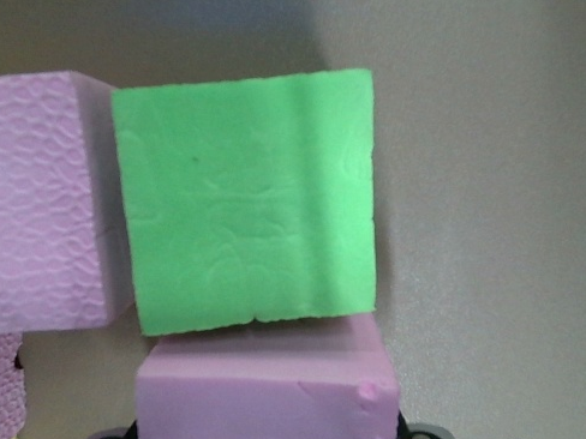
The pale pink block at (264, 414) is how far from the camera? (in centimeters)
Somewhere near 10.9 centimeters.

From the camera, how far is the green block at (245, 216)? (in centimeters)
The depth is 11.1 centimeters.

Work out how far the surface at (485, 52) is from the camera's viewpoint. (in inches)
I'd estimate 6.4 inches.

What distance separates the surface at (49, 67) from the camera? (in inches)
It's about 6.4 inches away.

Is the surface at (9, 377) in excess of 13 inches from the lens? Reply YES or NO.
NO

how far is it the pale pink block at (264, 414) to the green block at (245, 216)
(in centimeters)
Best guess: 4.7 centimeters.

